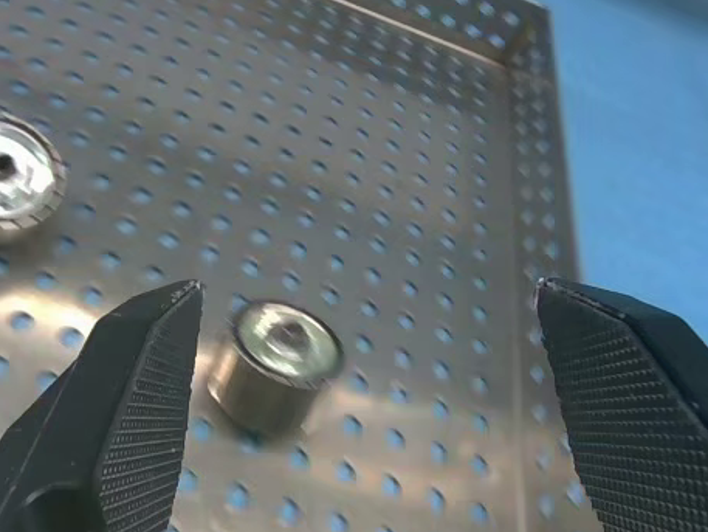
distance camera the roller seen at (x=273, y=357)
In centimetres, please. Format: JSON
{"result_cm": 18.6}
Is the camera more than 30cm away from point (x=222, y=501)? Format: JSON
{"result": false}
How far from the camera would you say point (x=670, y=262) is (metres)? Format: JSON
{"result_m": 0.369}
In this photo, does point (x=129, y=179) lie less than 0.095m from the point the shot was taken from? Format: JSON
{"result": false}
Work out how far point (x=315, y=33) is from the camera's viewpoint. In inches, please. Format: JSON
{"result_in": 13.3}
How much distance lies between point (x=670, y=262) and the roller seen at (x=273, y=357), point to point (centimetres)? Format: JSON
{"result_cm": 27.6}
